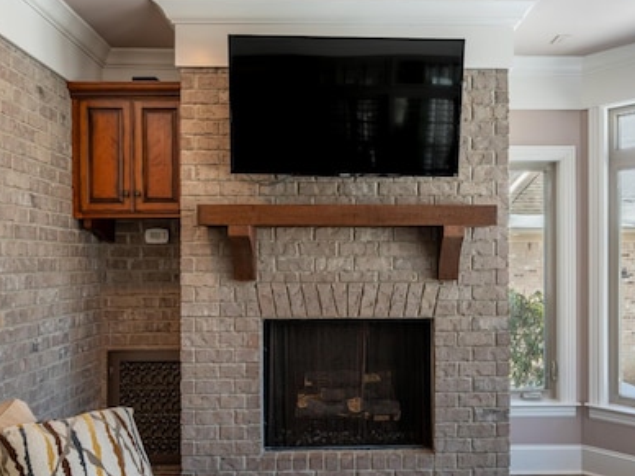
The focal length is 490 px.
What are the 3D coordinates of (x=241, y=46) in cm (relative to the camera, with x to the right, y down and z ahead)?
(-36, -91, 246)

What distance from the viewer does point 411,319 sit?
8.69 feet

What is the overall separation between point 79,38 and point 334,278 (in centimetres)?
195

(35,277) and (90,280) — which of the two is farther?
(90,280)

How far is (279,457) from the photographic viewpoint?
2.51 metres

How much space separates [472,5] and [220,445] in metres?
2.63

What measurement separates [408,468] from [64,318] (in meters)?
2.01

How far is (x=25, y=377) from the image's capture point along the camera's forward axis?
7.73ft

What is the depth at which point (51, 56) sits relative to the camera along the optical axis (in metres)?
2.68

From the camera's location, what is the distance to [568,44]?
9.95 ft

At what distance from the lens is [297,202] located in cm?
260

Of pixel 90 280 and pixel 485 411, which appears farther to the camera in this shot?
pixel 90 280

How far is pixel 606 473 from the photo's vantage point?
2929mm

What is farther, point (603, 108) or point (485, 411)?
point (603, 108)

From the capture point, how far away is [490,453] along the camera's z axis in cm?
247

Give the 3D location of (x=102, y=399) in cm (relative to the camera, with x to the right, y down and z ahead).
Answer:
(-132, 101, 303)

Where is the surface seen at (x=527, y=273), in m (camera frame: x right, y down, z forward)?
(1.43, 0.25, 3.23)

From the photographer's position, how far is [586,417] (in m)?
3.04

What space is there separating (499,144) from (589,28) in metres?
0.93

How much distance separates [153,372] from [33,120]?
60.6 inches

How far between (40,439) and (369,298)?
5.19ft
